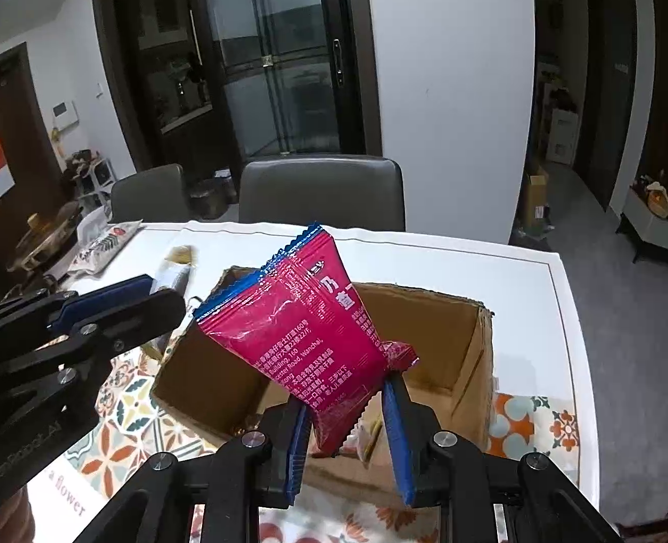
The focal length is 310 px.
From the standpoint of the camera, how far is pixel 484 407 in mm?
160

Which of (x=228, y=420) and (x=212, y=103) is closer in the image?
(x=228, y=420)

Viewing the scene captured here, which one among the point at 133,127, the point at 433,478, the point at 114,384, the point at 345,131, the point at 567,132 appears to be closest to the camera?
the point at 433,478

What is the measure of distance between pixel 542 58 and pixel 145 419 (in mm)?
4055

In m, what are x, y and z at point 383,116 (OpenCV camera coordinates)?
(0.190, -0.616, 1.127)

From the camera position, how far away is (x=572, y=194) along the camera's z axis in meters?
2.03

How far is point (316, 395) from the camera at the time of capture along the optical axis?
3.72 inches

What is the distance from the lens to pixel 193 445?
303mm

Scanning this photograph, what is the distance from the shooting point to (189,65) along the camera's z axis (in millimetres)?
2376

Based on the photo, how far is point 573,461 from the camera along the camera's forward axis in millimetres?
216

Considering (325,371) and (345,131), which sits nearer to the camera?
(325,371)

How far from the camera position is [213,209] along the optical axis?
2237mm

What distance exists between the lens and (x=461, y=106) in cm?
99.4

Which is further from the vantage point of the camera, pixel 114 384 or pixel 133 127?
pixel 133 127

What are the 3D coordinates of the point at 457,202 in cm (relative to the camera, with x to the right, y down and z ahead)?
(53.1, -30.7, 126.6)

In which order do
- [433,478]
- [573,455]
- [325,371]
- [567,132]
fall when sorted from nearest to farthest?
[433,478], [325,371], [573,455], [567,132]

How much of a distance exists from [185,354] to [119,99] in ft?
6.52

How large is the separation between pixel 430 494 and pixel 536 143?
3706 mm

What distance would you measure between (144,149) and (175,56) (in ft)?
4.49

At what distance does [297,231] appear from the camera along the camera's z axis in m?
0.60

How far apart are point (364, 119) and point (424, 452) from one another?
1282mm

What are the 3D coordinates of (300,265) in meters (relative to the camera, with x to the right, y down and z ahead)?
(-0.011, -0.002, 0.101)

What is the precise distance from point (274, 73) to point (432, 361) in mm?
1416
